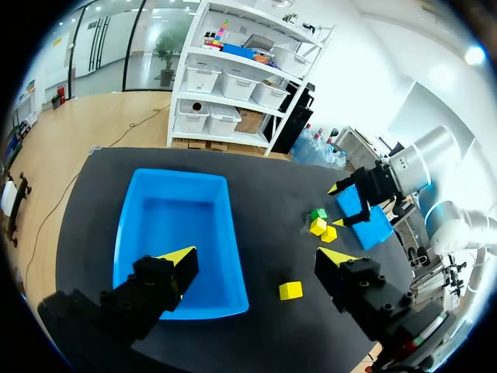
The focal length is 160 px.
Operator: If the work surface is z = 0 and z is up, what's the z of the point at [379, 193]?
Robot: Its height is 7.2in.
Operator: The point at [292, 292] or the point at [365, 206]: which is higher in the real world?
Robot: It's the point at [365, 206].
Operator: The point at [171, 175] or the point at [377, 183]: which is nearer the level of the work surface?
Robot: The point at [171, 175] is lower.
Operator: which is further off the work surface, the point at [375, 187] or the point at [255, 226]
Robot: It's the point at [375, 187].
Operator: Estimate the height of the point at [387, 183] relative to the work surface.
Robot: Its height is 8.2in.
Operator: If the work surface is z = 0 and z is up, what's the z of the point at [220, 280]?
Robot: It's 0.0in up.
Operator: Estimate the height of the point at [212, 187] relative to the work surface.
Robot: Its height is 1.8in.
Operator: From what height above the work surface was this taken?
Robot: It's 10.8in up.
